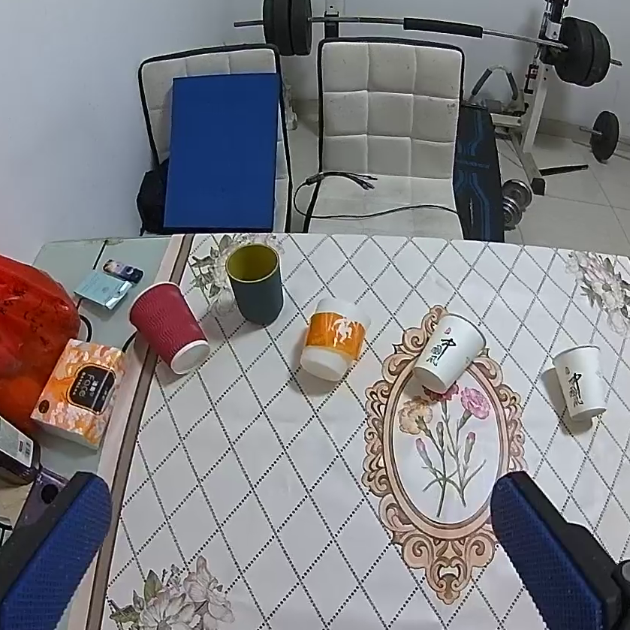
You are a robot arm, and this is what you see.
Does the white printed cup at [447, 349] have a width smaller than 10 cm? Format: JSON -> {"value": true}
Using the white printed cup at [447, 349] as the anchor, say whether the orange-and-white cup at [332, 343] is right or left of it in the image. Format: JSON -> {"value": "left"}
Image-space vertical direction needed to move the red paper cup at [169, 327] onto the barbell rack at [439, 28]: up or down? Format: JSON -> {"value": "up"}
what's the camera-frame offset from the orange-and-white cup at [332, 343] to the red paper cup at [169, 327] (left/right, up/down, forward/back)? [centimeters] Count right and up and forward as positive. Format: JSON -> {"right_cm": -20.6, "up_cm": 2.0, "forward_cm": 2.4}
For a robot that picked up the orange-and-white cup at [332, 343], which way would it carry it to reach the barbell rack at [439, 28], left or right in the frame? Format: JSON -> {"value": "right"}
